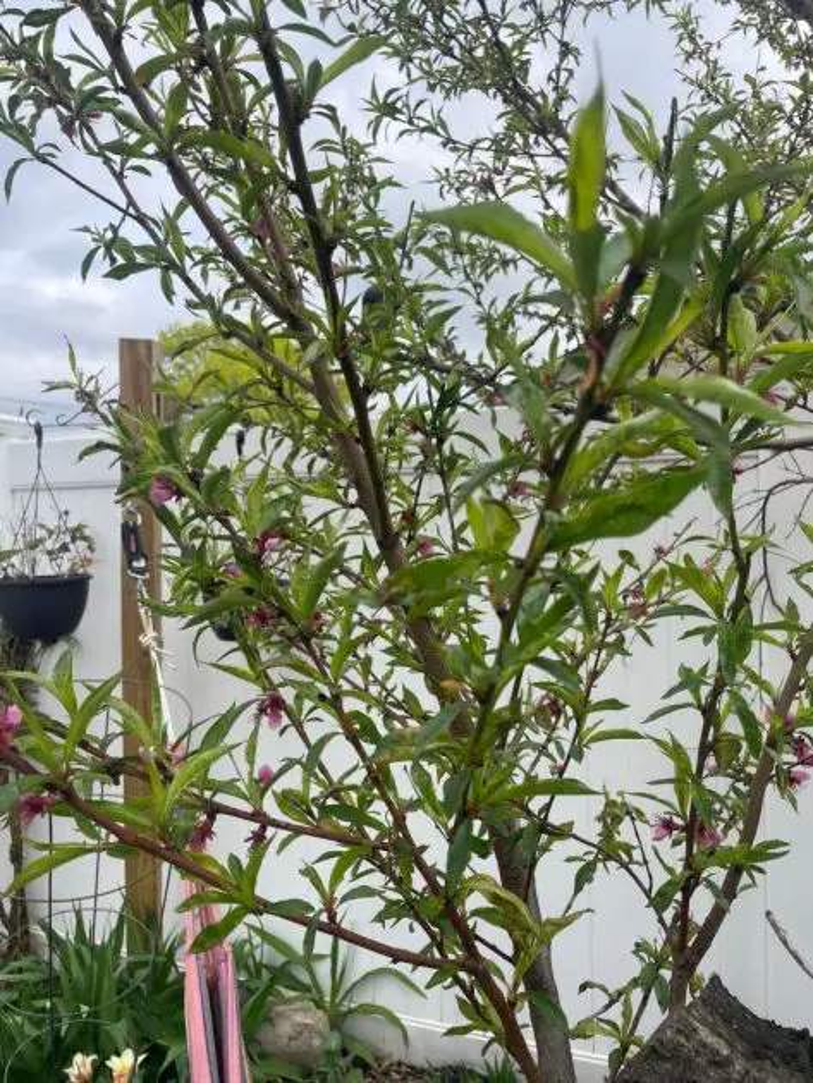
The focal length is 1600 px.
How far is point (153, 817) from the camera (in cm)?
163.9
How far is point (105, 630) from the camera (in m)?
3.805
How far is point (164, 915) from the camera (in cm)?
357.5
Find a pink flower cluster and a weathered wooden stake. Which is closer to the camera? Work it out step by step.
Pink flower cluster: at (676, 827), depth ≈ 198.0 cm
Weathered wooden stake: at (134, 654), depth ≈ 351.1 cm
Comparison: 198.0 < 351.1
Closer to the camera: pink flower cluster
